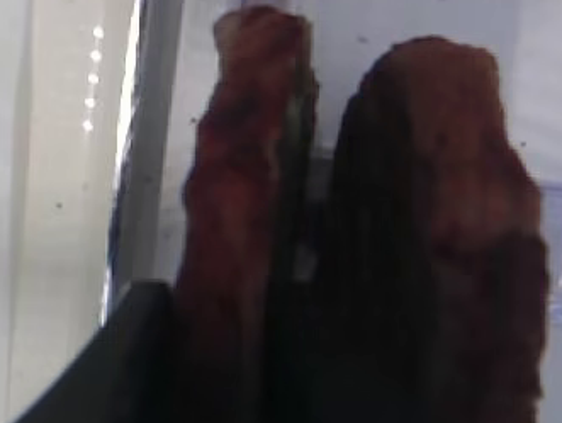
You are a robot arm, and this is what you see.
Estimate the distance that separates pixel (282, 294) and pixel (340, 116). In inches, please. 3.6 inches
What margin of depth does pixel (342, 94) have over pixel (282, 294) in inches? 3.3 inches
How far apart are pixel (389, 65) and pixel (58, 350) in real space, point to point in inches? 4.3 inches
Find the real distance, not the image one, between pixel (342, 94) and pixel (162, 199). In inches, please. 2.0 inches
